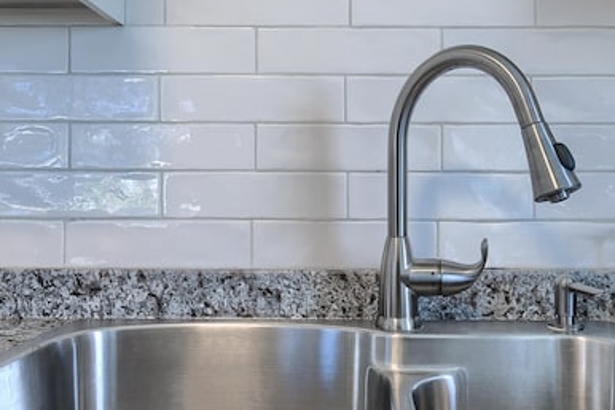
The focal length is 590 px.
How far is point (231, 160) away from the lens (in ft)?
3.22

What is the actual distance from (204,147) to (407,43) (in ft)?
1.24

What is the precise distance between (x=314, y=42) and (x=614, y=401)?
697 mm

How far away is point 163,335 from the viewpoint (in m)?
0.90

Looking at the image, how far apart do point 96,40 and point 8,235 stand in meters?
0.35

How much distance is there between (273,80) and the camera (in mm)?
980

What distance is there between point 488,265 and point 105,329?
607 mm

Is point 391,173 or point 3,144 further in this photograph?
point 3,144

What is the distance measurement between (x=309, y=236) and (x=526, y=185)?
14.5 inches

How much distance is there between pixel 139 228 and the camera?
990 mm

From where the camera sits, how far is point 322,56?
3.20ft

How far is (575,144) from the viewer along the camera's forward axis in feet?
3.13

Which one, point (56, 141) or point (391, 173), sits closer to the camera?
point (391, 173)

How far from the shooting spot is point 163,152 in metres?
0.99

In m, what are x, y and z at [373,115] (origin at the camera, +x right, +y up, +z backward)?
(0.11, 0.15, -0.97)

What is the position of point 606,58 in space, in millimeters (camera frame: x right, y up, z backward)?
(496, 243, -953)

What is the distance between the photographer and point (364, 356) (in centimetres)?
86

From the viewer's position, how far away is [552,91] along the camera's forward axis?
96 cm

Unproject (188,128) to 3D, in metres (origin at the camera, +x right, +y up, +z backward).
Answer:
(-0.20, 0.13, -0.99)

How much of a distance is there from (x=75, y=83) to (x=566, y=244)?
2.82ft
